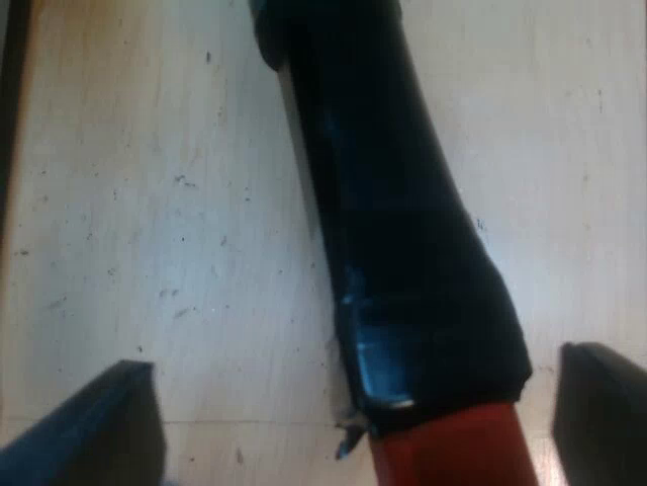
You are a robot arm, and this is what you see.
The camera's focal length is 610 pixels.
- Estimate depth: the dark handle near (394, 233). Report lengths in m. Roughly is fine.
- Close to 0.09 m.
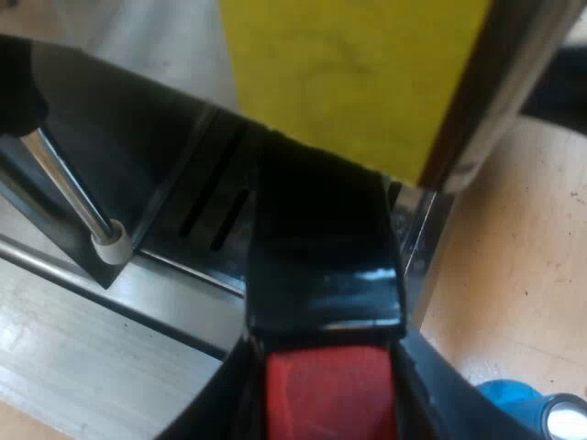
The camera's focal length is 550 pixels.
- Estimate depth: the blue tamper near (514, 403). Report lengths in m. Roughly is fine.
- Close to 0.25 m.
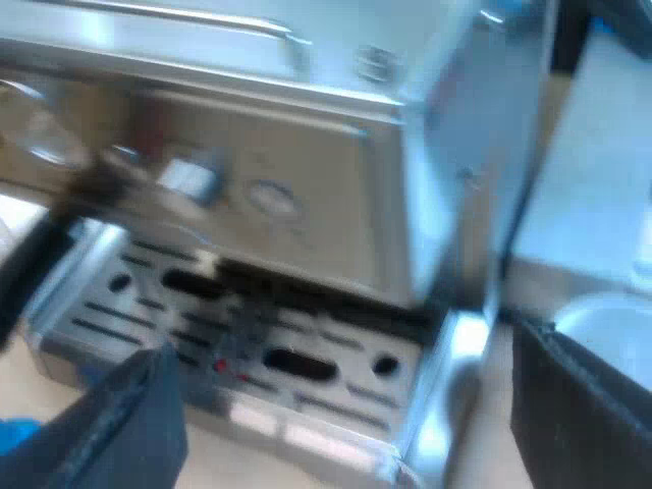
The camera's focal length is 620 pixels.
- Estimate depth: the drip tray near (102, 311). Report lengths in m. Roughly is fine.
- Close to 0.47 m.
